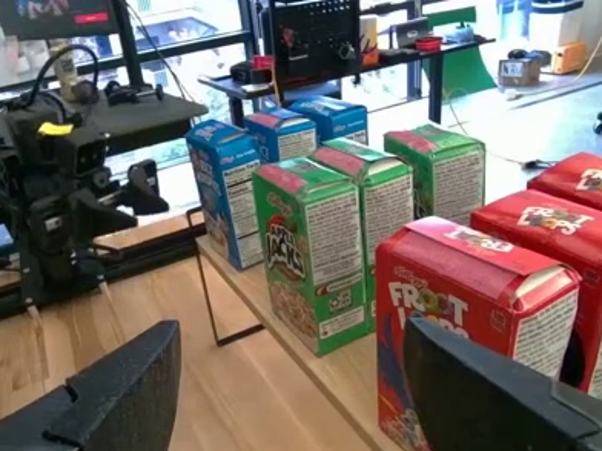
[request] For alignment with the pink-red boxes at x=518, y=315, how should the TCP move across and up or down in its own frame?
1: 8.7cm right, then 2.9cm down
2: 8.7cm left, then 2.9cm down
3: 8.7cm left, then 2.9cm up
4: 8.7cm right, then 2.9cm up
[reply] 1: 8.7cm right, then 2.9cm down
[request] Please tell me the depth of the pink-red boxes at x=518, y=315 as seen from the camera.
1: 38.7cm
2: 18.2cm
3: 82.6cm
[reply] 2: 18.2cm
